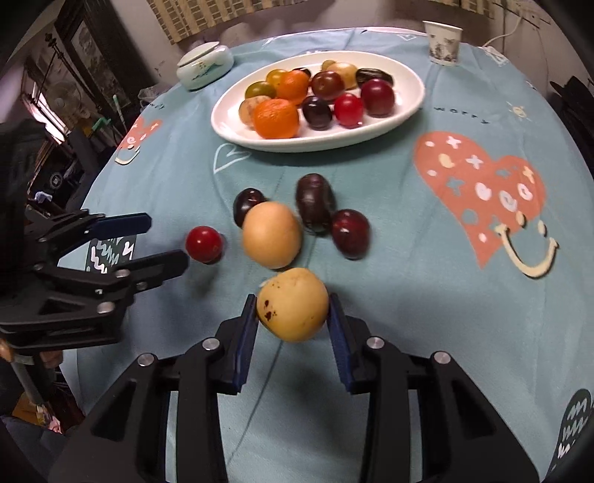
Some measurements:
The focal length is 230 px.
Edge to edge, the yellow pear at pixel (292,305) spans 34 mm.
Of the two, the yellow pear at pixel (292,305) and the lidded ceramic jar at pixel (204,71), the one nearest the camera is the yellow pear.
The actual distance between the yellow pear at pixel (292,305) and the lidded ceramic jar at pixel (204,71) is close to 499 mm.
